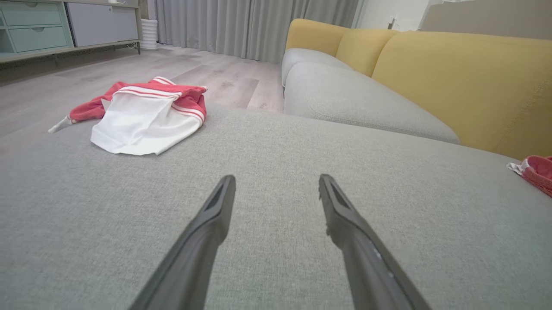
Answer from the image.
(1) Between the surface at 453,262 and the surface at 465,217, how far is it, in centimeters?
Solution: About 8.5 centimeters apart.
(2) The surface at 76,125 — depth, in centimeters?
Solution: It's about 32.5 centimeters away.
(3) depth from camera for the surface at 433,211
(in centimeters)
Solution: Roughly 25.1 centimeters from the viewpoint.
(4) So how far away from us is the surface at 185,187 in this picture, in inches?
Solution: Around 8.9 inches.
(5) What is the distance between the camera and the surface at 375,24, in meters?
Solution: Somewhere near 2.384 meters.
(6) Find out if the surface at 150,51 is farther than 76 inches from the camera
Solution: yep
